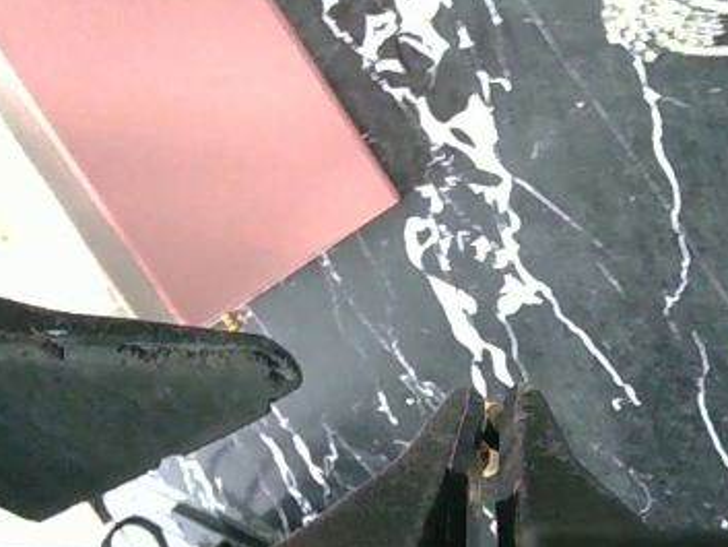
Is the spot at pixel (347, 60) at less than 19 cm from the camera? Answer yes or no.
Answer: No
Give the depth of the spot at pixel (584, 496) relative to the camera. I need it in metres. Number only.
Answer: 0.091
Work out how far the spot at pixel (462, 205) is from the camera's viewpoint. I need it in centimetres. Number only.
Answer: 26.0
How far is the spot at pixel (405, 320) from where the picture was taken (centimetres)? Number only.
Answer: 31.5
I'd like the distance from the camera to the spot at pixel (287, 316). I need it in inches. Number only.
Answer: 15.2
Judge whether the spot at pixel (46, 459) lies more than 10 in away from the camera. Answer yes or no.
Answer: No
